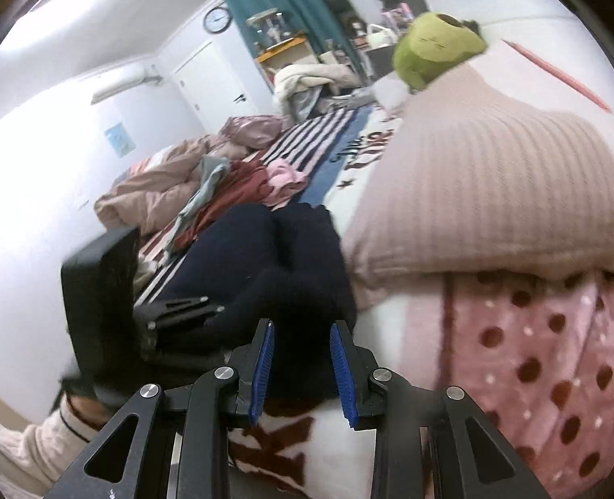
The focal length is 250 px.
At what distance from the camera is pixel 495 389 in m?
0.104

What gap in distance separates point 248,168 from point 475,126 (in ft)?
1.546

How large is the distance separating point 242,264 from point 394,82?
0.963m

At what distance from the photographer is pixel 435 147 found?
194 millimetres

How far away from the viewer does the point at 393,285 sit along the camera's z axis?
21.2 centimetres

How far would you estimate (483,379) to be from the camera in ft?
0.375

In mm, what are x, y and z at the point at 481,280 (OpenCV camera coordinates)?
(145, 23, 168)

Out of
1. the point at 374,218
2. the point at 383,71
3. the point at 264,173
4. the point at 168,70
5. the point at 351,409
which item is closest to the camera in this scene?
the point at 351,409

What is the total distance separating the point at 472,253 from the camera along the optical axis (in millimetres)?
147

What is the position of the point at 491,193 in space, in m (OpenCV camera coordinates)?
(0.132, -0.042, 0.138)

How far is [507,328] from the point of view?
12.7 cm

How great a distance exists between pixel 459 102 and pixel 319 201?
0.320 m

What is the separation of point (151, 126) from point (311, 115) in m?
2.319

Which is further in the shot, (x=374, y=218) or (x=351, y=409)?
(x=374, y=218)

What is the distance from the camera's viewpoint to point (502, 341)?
123 millimetres

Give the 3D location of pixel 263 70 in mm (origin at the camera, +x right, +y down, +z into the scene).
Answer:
(-497, -2175, 2406)

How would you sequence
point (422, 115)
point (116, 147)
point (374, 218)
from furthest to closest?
point (116, 147)
point (422, 115)
point (374, 218)

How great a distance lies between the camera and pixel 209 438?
0.047 metres

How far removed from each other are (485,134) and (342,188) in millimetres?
287

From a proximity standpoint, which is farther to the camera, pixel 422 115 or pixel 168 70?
pixel 168 70

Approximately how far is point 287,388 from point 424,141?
9.99 inches

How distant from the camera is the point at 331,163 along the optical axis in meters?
0.560

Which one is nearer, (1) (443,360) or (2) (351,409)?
(2) (351,409)
